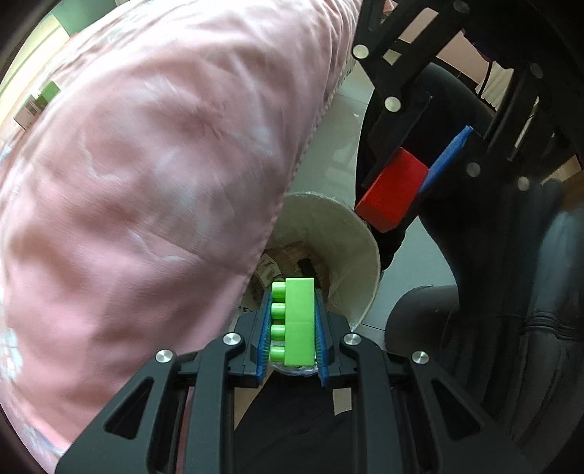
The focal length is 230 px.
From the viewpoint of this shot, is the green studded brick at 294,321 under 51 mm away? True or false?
False.
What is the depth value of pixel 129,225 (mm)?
85
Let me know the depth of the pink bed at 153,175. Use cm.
9.0
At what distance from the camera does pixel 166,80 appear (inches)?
3.3
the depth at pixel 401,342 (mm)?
470
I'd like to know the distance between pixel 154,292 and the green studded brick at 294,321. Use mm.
72
